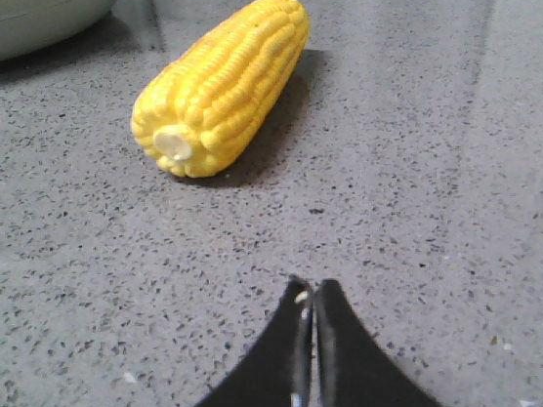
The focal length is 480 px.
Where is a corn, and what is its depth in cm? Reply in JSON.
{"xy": [198, 114], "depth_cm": 19.3}
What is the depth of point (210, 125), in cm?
19.5
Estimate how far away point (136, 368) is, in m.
0.15
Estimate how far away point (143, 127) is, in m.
0.20
